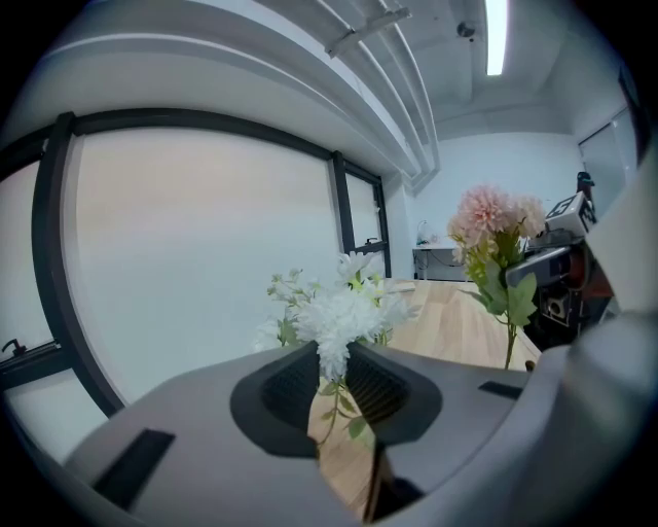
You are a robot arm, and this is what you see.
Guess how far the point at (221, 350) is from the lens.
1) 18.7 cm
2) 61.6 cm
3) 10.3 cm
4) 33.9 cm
2) 61.6 cm
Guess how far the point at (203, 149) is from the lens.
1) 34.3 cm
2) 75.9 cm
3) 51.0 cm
3) 51.0 cm
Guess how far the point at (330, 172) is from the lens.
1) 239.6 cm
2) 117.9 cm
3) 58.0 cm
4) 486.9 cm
2) 117.9 cm
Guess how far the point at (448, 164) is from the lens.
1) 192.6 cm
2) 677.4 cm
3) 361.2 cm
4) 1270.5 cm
1) 192.6 cm
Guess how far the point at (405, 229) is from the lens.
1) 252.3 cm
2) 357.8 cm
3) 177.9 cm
3) 177.9 cm
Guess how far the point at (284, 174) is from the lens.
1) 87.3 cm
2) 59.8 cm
1) 87.3 cm
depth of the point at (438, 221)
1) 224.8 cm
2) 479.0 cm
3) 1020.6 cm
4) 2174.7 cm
1) 224.8 cm
